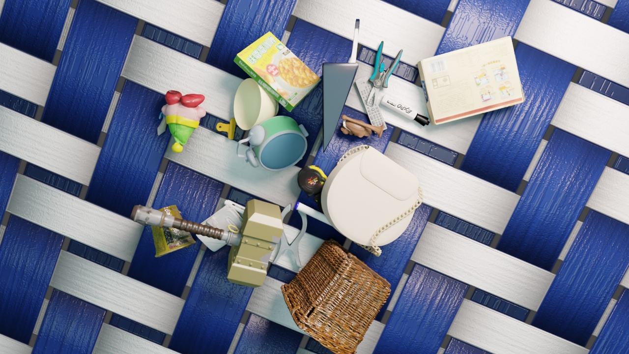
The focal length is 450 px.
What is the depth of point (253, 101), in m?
1.02
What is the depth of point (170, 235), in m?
1.05
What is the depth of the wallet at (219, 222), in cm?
111.6
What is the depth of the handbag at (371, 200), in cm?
104.5
